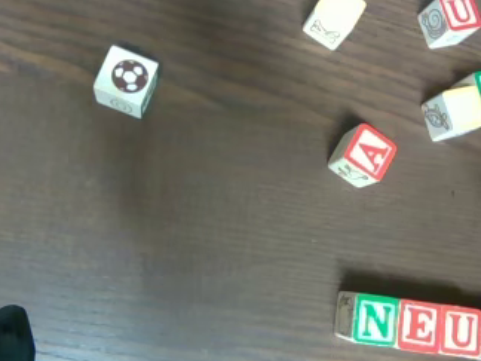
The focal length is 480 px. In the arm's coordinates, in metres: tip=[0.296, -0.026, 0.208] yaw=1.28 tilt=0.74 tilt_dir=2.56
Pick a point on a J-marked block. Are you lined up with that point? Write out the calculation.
J-marked block: at (365, 150)
Going straight down, the gripper lands at: (171, 299)
Gap right in the image ≈ 0.117 m
Gap up in the image ≈ 0.096 m
Image right, in the arm's axes = (cos(yaw), sin(yaw)) = (cos(1.28), sin(1.28)) = (0.287, 0.958)
Image up, in the arm's axes = (-sin(yaw), cos(yaw)) = (-0.958, 0.287)
Move = gap right × image right + gap up × image up = 0.117 × (0.287, 0.958) + 0.096 × (-0.958, 0.287) = (-0.058, 0.140) m
Goal = tip + move = (0.296, -0.026) + (-0.058, 0.140) = (0.238, 0.114) m
Length of the move = √((-0.058)² + 0.140²) = 0.152 m
Lined up (within 0.02 m)? 0.152 ≥ 0.02, so no
